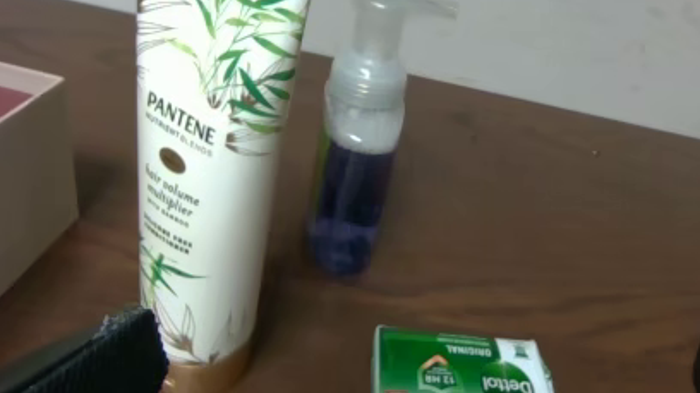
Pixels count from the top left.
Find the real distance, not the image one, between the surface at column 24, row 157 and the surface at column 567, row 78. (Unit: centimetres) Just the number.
50.9
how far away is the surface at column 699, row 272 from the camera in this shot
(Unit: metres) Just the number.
0.408
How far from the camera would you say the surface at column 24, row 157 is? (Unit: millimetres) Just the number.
286
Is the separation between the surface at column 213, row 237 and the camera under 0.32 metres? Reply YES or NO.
YES
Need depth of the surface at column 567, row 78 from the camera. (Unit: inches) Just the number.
23.1
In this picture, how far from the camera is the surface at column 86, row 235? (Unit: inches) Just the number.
13.5
